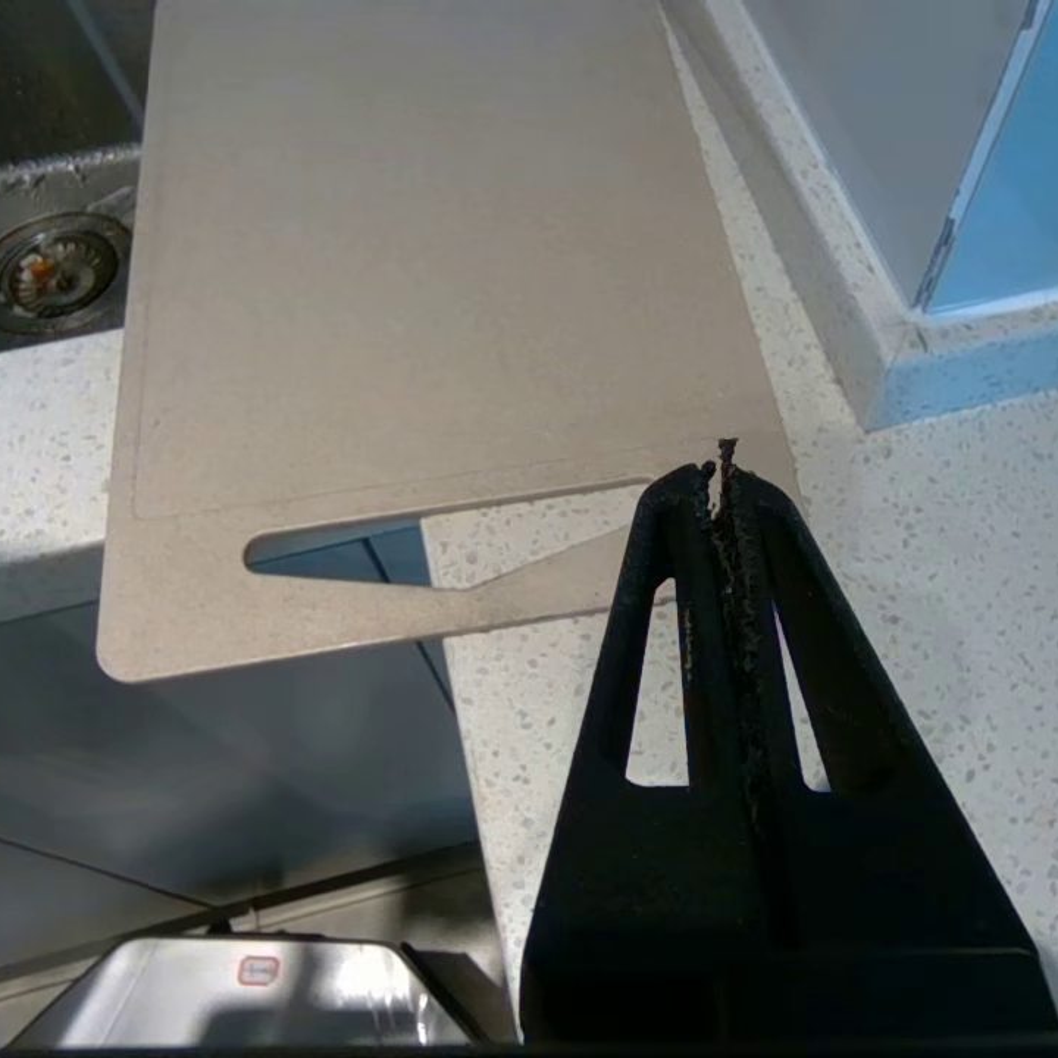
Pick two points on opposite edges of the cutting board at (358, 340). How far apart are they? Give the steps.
Actual size ≈ 25.2 cm
Edge pixels: (125, 340), (754, 340)
Size in pixels = 754 - 125 = 629 px
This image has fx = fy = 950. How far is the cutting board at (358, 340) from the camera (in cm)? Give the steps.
Distance = focal length × actual size / size in pixels = 950 × 25.2 / 629 = 38.1 cm
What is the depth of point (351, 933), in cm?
112.8
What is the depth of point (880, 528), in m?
0.340
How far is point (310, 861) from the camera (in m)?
0.955
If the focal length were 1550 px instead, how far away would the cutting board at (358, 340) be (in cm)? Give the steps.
Distance = focal length × actual size / size in pixels = 1550 × 25.2 / 629 = 62.1 cm
